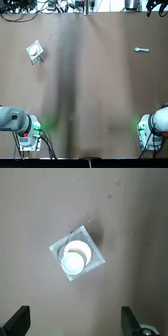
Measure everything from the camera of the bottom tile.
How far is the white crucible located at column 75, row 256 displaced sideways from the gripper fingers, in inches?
Left: 0.9 in.
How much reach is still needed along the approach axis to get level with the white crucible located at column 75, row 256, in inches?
Approximately 11.3 in.
